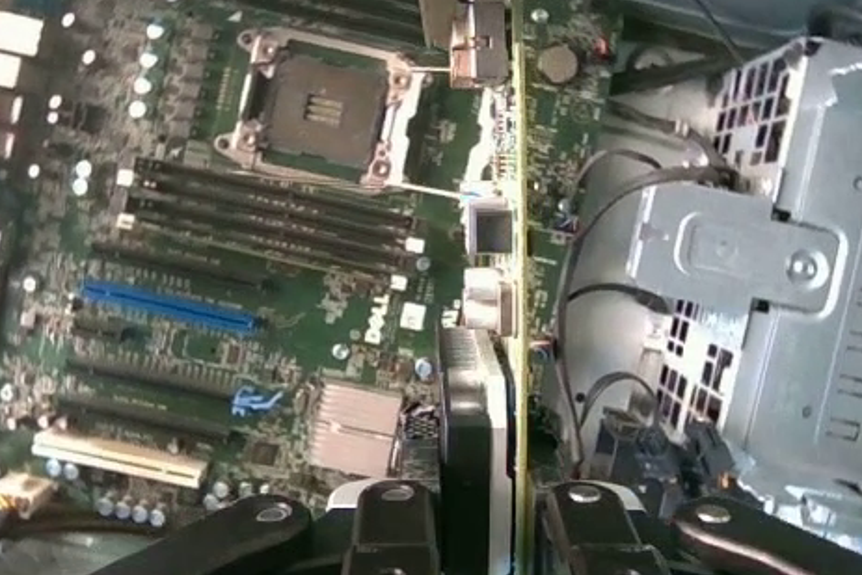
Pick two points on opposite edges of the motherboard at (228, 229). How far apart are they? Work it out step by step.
True size: about 29.0 cm
Edge pixels: (3, 173), (551, 311)
Size in the image = sqrt((551 - 3)^2 + (311 - 173)^2) = 565 px
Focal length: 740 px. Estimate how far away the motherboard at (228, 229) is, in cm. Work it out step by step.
Distance from the camera = focal length * true size / size in the image = 740 * 29.0 / 565 = 38.0 cm
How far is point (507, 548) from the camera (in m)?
0.12
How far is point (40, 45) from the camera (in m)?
0.35
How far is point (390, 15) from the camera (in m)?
0.38
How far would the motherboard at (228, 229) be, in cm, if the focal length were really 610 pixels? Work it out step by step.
Distance from the camera = focal length * true size / size in the image = 610 * 29.0 / 565 = 31.3 cm
